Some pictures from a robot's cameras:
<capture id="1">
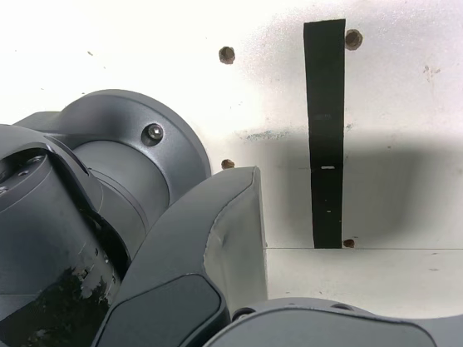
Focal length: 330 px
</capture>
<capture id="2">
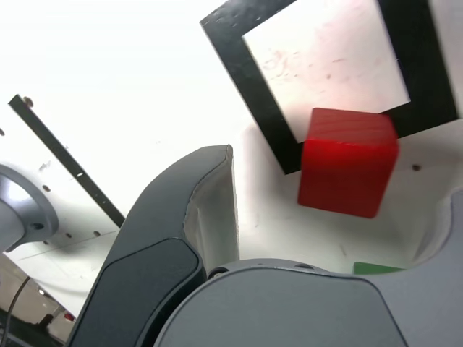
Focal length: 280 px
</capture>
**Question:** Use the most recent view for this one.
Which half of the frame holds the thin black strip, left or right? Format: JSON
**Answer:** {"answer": "left"}

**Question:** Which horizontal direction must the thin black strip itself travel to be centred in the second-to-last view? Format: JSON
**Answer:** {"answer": "left"}

